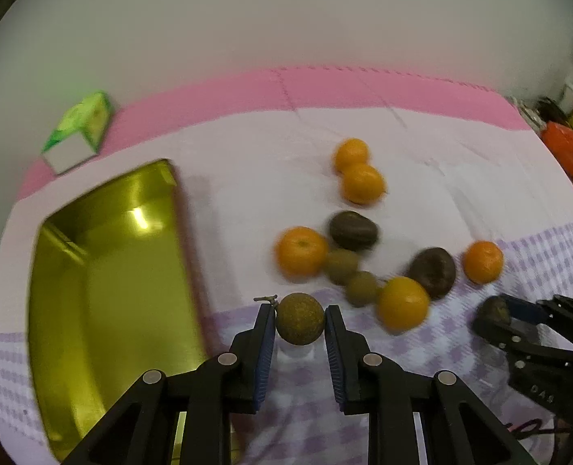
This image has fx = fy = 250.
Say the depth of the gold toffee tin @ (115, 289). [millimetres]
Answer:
182 mm
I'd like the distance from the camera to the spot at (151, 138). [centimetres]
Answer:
29.1 cm
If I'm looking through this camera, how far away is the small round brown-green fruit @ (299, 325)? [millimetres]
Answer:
110 mm
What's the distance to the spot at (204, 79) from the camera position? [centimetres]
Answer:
36.1 cm
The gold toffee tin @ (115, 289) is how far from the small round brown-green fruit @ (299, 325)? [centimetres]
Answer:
17.7 cm
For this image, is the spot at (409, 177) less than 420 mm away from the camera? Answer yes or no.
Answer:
yes
